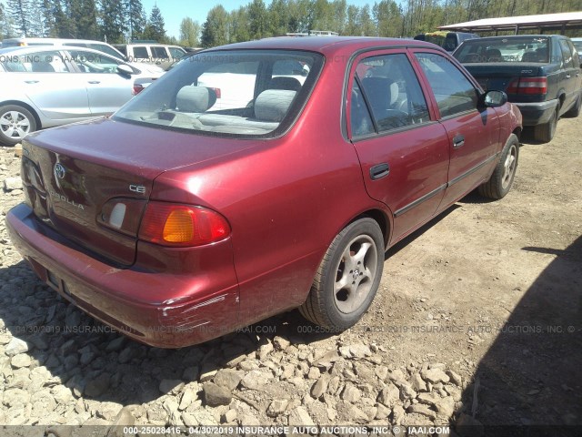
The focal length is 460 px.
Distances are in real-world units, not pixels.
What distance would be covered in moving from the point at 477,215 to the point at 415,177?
188cm

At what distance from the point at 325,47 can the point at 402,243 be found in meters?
1.93

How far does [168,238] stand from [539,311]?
2.41m

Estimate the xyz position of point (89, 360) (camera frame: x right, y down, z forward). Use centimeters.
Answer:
(-110, 77, 253)

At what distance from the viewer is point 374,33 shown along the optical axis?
55375 millimetres

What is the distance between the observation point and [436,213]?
143 inches

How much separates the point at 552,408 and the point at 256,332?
1.58 m

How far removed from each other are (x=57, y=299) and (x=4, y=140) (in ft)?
17.4

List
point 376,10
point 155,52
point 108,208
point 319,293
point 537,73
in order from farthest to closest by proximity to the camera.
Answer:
point 376,10 > point 155,52 > point 537,73 > point 319,293 > point 108,208

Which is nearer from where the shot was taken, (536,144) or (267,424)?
(267,424)

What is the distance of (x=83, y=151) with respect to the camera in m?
2.17

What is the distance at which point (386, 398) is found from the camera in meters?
2.28

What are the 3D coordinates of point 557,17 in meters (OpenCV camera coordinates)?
(11.82, -8.88, 20.41)

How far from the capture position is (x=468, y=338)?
2.72 m

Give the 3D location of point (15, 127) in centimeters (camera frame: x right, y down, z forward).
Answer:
(-429, -142, 717)

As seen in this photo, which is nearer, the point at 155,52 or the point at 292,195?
the point at 292,195

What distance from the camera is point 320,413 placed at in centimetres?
222

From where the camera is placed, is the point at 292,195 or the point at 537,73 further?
the point at 537,73

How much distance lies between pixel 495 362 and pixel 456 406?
43cm

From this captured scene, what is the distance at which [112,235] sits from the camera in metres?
2.05

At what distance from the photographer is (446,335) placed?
109 inches

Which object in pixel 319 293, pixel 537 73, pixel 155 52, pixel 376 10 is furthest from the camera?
pixel 376 10

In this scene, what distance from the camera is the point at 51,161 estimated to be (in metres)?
2.30
